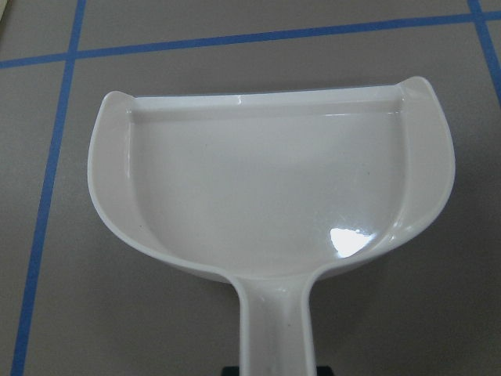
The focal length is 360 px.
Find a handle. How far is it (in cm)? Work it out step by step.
Position in the image: (275, 321)
Endpoints: (240, 328), (310, 325)
Size in pixels = sqrt((310 - 240)**2 + (328 - 325)**2) = 70 px
Real size ~ 2.8 cm
Distance = focal length * real size / size in pixels = 360 * 2.8 / 70 = 14.4 cm
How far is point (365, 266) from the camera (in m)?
0.265
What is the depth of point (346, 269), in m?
0.176
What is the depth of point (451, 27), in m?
0.328
